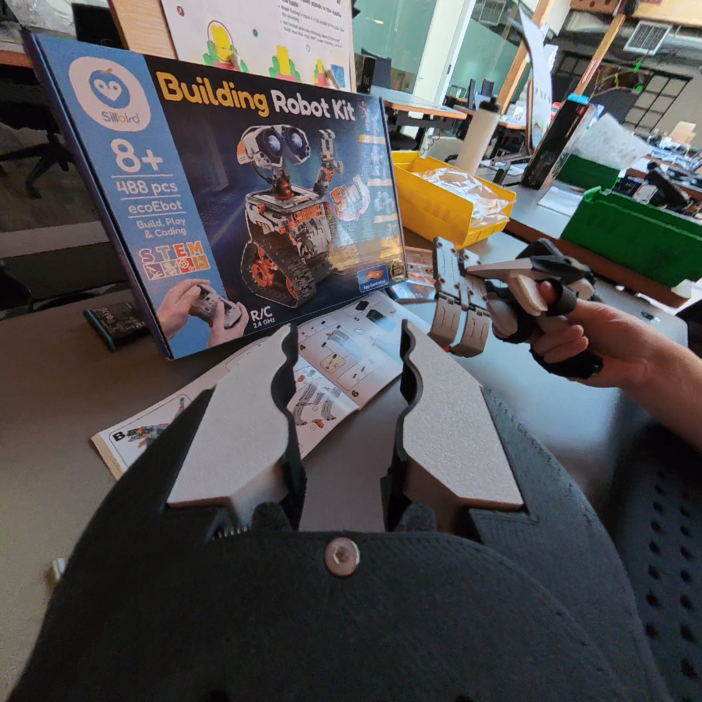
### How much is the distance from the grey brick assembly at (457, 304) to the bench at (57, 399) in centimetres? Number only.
34.3

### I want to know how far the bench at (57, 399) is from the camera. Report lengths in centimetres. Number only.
23.9

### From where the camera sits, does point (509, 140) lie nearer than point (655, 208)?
No

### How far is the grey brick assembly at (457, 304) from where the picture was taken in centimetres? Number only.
25.9

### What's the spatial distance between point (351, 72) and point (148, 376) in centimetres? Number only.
52.3

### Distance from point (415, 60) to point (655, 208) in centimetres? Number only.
617.3

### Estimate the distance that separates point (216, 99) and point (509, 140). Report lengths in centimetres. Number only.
488.3

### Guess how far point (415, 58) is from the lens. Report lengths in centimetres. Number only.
492.4

